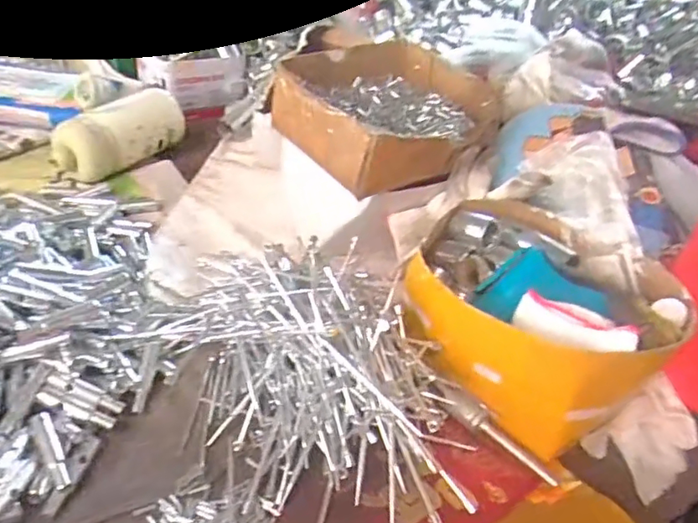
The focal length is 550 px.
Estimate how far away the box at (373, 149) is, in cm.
51.1
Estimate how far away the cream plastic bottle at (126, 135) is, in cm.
60.4
